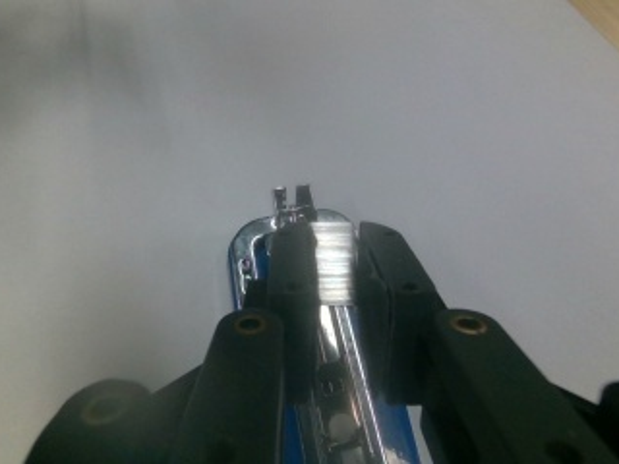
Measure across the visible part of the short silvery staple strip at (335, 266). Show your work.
Real size ~ 1.9 cm
Opposite edges: (331, 221), (340, 304)
Apparent size = sqrt((340 - 331)**2 + (304 - 221)**2) = 83 px
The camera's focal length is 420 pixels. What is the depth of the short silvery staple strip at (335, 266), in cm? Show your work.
Depth = focal length * real size / apparent size = 420 * 1.9 / 83 = 9.6 cm
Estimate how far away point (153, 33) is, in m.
0.280
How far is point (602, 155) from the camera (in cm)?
21.9
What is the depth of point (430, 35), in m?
0.276
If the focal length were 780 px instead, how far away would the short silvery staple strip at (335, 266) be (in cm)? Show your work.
Depth = focal length * real size / apparent size = 780 * 1.9 / 83 = 17.9 cm
